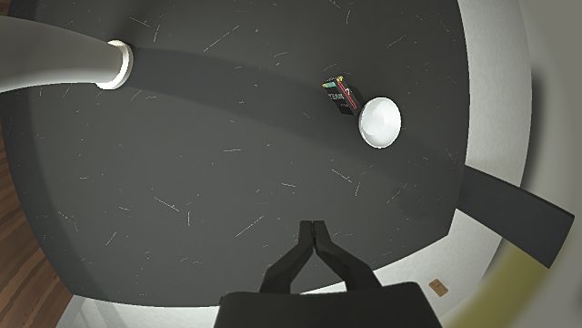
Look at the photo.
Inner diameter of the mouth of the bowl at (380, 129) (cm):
9
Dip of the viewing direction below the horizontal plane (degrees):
70
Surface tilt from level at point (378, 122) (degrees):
1
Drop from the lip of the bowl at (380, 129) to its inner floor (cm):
3
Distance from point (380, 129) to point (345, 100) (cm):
13
